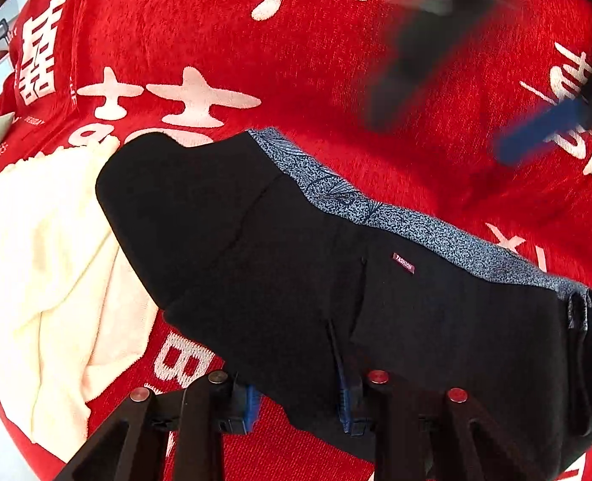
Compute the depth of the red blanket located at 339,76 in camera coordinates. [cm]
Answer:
18.7 cm
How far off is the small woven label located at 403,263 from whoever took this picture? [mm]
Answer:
147 mm
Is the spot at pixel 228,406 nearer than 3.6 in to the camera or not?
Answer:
Yes
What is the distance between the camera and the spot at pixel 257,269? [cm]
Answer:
12.1 cm
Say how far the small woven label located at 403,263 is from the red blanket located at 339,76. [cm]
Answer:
15.9 cm
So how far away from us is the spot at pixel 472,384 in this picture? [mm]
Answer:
113 mm
